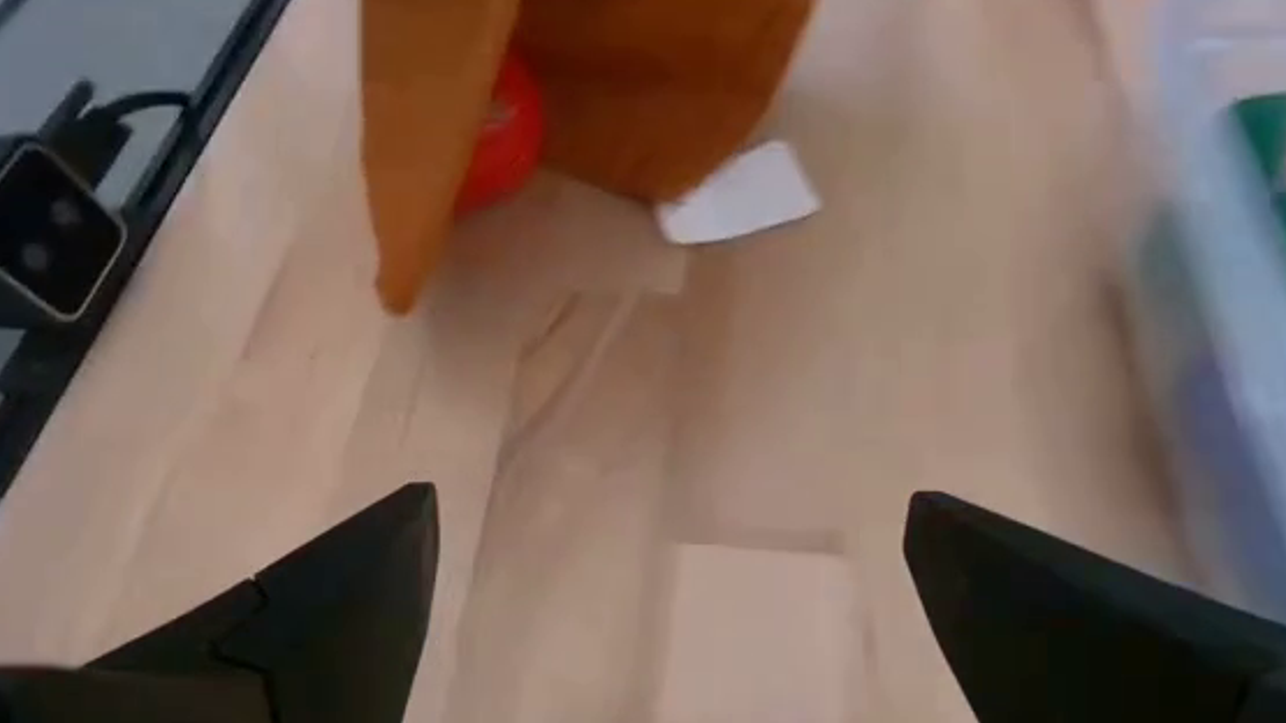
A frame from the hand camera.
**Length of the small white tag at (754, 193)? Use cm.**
5.1

